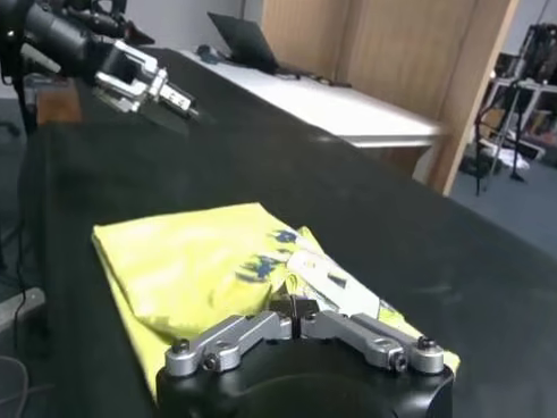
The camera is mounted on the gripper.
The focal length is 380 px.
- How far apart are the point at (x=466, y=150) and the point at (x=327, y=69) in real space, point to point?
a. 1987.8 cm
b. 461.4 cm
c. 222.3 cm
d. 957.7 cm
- c
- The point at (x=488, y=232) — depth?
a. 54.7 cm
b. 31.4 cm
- a
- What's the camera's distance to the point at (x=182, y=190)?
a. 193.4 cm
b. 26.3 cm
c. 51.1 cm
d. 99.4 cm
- c
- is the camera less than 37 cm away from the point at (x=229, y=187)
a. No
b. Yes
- a
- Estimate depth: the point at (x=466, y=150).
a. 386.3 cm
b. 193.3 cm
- a
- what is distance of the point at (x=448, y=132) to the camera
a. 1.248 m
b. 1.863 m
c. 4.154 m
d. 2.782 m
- a
